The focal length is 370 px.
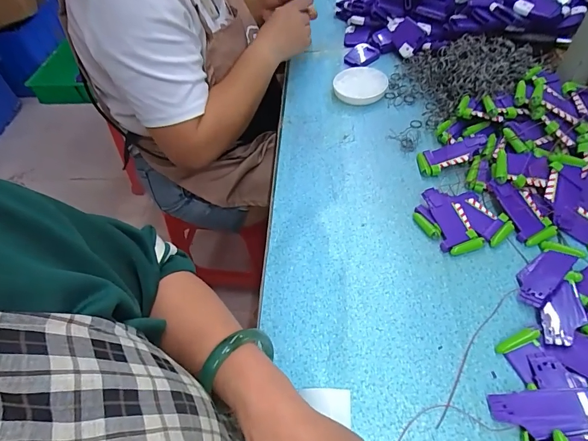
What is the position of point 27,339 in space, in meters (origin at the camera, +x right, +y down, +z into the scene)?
(-0.131, 0.059, 0.181)

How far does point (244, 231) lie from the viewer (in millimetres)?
957

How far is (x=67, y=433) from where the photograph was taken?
0.553 feet

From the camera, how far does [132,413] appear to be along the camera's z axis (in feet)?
0.64

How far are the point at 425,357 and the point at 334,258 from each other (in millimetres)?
145

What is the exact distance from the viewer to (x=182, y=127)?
567mm

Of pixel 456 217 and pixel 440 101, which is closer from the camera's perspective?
pixel 456 217

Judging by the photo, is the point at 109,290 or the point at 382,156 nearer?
the point at 109,290

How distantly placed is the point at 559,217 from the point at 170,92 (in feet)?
1.78

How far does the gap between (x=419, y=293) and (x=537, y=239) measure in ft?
0.51

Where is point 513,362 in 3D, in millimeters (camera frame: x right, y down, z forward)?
(211, 137, 352)

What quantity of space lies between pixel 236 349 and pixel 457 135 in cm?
42.6

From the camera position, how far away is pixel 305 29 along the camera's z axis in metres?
0.64

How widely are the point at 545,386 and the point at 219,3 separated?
72.1cm

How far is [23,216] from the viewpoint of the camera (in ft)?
0.71

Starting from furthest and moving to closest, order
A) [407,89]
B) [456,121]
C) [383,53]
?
[383,53]
[407,89]
[456,121]

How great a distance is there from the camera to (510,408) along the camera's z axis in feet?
1.07

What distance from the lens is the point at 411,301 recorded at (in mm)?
405

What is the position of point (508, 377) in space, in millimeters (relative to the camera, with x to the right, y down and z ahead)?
(203, 149, 348)

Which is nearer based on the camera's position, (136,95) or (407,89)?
(136,95)

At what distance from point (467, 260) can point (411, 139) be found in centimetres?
21.4

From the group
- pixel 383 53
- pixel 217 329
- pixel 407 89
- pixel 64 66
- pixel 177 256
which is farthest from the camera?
pixel 64 66

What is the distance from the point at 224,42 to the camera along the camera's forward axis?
626 mm
